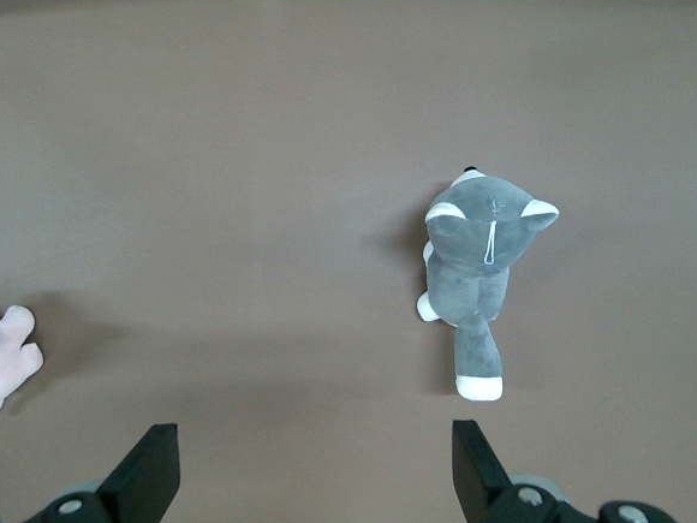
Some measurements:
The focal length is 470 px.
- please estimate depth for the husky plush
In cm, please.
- approx. 51.6 cm
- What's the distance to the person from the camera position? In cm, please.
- not found
